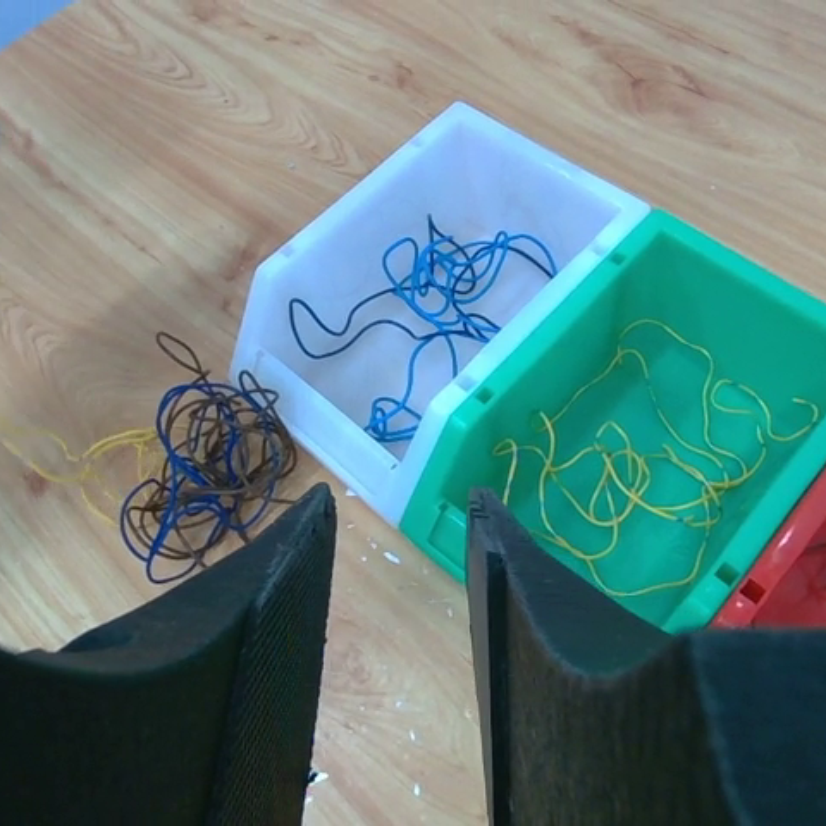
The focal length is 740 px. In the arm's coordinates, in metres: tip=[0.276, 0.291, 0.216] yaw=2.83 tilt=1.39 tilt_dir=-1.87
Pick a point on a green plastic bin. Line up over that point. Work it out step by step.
Green plastic bin: at (790, 348)
Where the gripper would land: (459, 682)
Error right in the image ≈ 0.150 m
Error up in the image ≈ 0.127 m
Image right, in the arm's axes = (cos(yaw), sin(yaw)) = (cos(2.83), sin(2.83)) = (-0.952, 0.307)
Image up, in the arm's axes = (-sin(yaw), cos(yaw)) = (-0.307, -0.952)
Move = error right · image right + error up · image up = 0.150 · (-0.952, 0.307) + 0.127 · (-0.307, -0.952) = (-0.182, -0.075) m
Target = tip + move = (0.276, 0.291) + (-0.182, -0.075) = (0.094, 0.216) m
Distance to move = √((-0.182)² + (-0.075)²) = 0.197 m
Lined up before moving (within 0.02 m)? 0.197 ≥ 0.02, so no
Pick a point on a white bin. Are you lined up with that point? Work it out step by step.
White bin: at (472, 176)
Where the gripper would land: (459, 682)
Error right in the image ≈ 0.013 m
Error up in the image ≈ 0.251 m
Image right, in the arm's axes = (cos(yaw), sin(yaw)) = (cos(2.83), sin(2.83)) = (-0.952, 0.307)
Image up, in the arm's axes = (-sin(yaw), cos(yaw)) = (-0.307, -0.952)
Move = error right · image right + error up · image up = 0.013 · (-0.952, 0.307) + 0.251 · (-0.307, -0.952) = (-0.089, -0.235) m
Target = tip + move = (0.276, 0.291) + (-0.089, -0.235) = (0.187, 0.056) m
Distance to move = √((-0.089)² + (-0.235)²) = 0.251 m
Lined up (within 0.02 m)? 0.251 ≥ 0.02, so no
